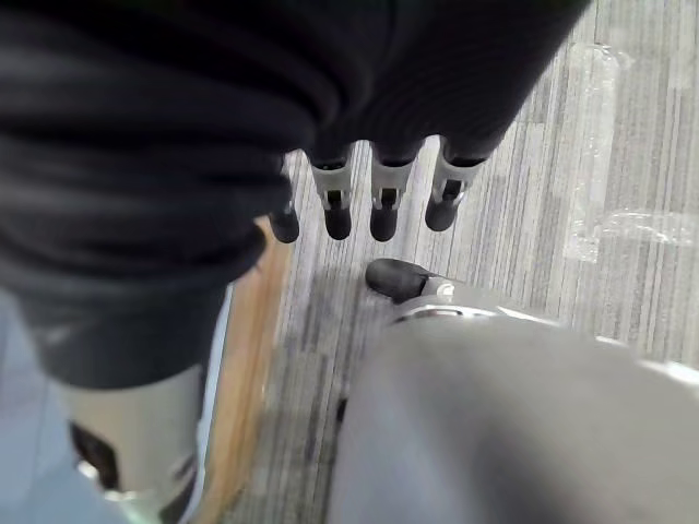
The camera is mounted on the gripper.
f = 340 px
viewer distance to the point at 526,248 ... 61.1 cm
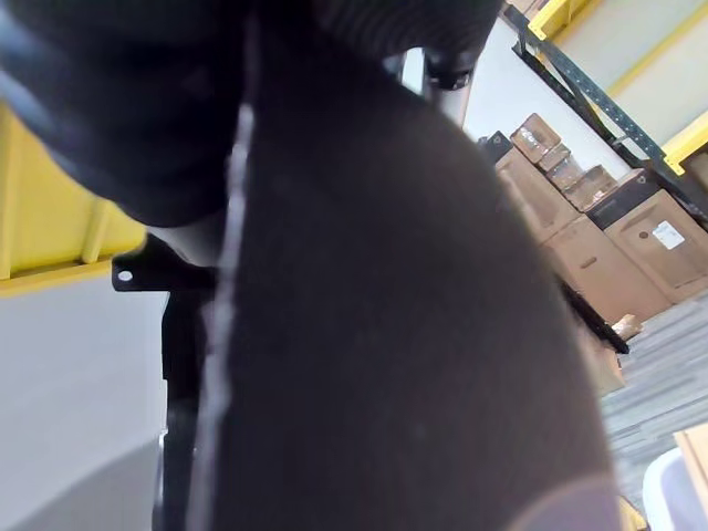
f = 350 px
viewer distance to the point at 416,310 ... 6.3 cm
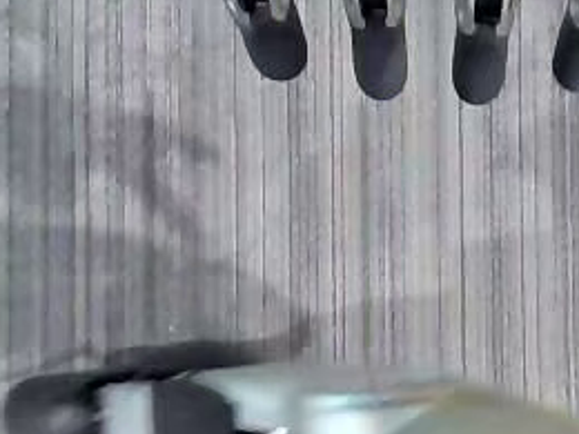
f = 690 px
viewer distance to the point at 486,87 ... 21.4 cm
